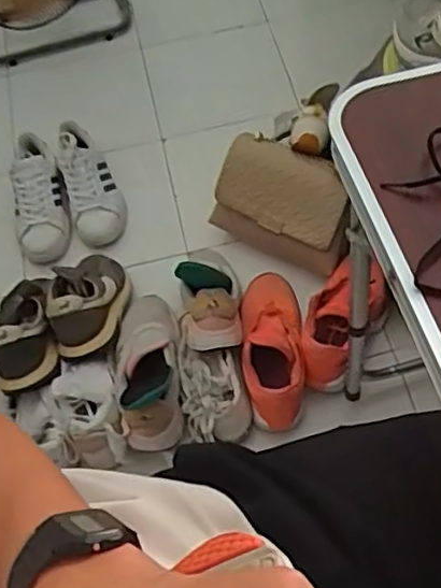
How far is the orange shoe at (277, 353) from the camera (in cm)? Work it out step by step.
Edges: (267, 272), (279, 432)
Physical size across the view ≈ 25.6 cm
Size in pixels = √((279 − 267)² + (432 − 272)²) = 160 px
Focal length ≈ 700 px
Distance from the camera = focal length × physical size ÷ size in pixels = 700 × 25.6 ÷ 160 = 112.0 cm
